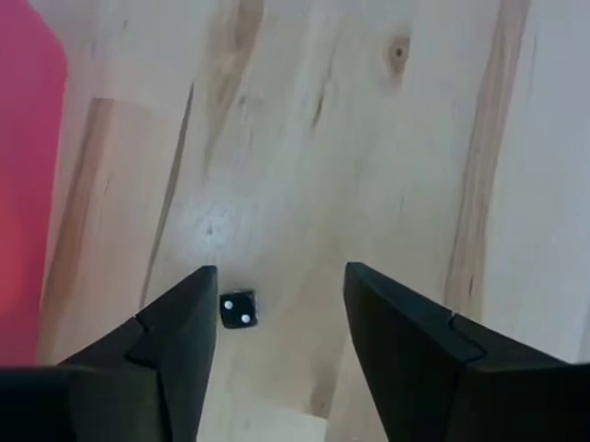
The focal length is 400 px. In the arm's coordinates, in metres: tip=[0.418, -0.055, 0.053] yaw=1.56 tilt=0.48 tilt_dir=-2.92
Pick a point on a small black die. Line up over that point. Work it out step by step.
Small black die: at (239, 311)
Where the gripper would land: (292, 279)
Gap right in the picture ≈ -0.021 m
Gap up in the picture ≈ -0.012 m
Picture right, in the arm's axes = (cos(yaw), sin(yaw)) = (cos(1.56), sin(1.56)) = (0.011, 1.000)
Picture up, in the arm's axes = (-sin(yaw), cos(yaw)) = (-1.000, 0.011)
Move = gap right × picture right + gap up × picture up = -0.021 × (0.011, 1.000) + (-0.012) × (-1.000, 0.011) = (0.012, -0.021) m
New position = tip + move = (0.418, -0.055) + (0.012, -0.021) = (0.430, -0.076) m
Distance to move = √(0.012² + (-0.021)²) = 0.024 m
Lined up already (within 0.02 m)? 0.024 ≥ 0.02, so no
